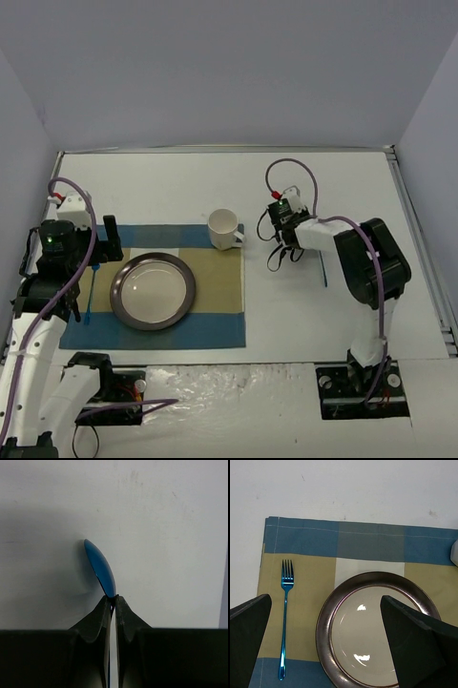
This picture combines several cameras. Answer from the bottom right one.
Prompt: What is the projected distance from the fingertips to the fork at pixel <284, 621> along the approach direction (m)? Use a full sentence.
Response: Depth-wise, along the approach, the fork at pixel <284, 621> lies in front of the fingers by 0.069 m.

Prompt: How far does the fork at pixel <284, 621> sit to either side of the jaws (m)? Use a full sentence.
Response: The off-center distance of the fork at pixel <284, 621> from the gripper centerline is 0.082 m to the left.

